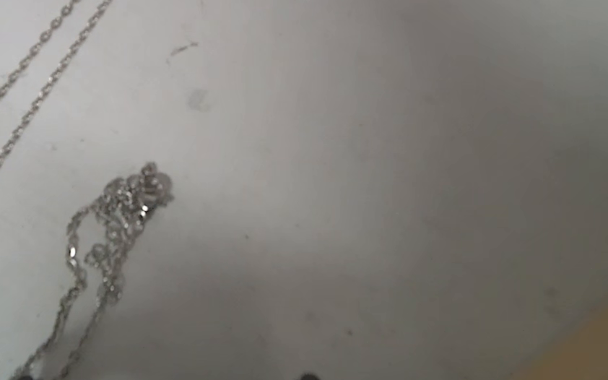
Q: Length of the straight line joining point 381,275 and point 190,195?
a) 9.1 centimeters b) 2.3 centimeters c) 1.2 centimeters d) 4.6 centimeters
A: d) 4.6 centimeters
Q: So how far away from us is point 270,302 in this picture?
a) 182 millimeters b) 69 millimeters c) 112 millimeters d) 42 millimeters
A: c) 112 millimeters
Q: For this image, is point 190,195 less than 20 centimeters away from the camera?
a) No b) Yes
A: b) Yes
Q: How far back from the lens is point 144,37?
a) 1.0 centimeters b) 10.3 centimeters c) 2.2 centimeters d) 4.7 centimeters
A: b) 10.3 centimeters
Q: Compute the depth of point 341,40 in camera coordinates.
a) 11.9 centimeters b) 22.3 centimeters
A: a) 11.9 centimeters
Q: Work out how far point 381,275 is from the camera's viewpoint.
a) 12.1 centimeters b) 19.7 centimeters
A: a) 12.1 centimeters
